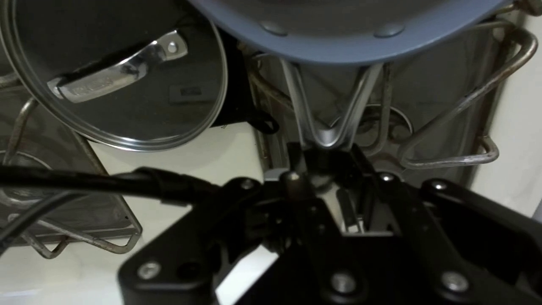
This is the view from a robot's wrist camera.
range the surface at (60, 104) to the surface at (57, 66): 3 centimeters.
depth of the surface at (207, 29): 23 centimeters.
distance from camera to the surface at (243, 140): 31 centimeters.
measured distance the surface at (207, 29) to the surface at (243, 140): 11 centimeters.
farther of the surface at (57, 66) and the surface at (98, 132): The surface at (98, 132).
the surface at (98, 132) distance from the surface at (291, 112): 18 centimeters.
